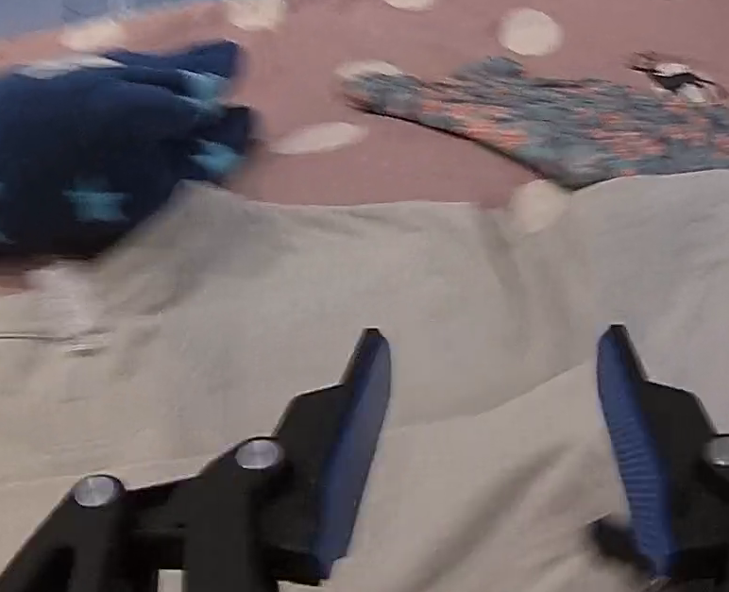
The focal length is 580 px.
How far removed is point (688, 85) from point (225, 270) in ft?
1.648

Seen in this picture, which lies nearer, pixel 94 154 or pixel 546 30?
pixel 94 154

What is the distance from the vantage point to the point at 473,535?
0.221 meters

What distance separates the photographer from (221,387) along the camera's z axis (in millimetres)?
257

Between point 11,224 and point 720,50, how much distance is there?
69.6 cm

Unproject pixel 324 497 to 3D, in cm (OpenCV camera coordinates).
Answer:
(-0.7, 2.9, 8.1)

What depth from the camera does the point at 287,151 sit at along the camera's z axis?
388 mm

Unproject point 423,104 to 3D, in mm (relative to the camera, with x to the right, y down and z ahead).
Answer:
(42, -144, 421)

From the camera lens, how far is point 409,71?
1.856ft

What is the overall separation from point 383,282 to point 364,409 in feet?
0.638

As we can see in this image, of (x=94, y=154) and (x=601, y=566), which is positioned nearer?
(x=601, y=566)

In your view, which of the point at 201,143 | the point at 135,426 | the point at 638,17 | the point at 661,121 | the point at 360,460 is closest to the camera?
the point at 360,460

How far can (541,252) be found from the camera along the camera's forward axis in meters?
0.307

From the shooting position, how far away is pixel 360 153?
1.247 ft

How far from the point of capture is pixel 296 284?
0.296 m

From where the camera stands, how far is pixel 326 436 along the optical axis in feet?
0.302

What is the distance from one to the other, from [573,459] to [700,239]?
174mm

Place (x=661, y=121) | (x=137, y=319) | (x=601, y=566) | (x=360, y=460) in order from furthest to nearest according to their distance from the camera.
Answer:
(x=661, y=121), (x=137, y=319), (x=601, y=566), (x=360, y=460)

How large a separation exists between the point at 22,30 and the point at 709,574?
2.702ft

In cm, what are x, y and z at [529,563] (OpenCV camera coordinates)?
(6.0, 11.1, 21.2)

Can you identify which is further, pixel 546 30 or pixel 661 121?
pixel 546 30

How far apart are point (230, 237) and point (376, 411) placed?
209mm

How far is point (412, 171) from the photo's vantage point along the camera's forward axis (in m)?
0.363
